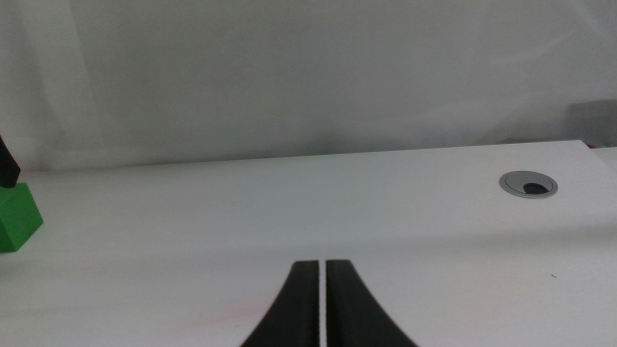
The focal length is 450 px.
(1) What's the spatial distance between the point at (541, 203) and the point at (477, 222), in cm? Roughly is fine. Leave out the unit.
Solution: 7
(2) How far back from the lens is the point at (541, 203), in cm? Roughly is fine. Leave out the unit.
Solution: 45
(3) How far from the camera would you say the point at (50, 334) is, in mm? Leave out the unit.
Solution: 346
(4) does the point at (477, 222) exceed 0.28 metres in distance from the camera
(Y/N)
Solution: Y
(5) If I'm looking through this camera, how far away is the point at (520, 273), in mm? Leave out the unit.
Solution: 368
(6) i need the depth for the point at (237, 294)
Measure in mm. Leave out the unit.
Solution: 371
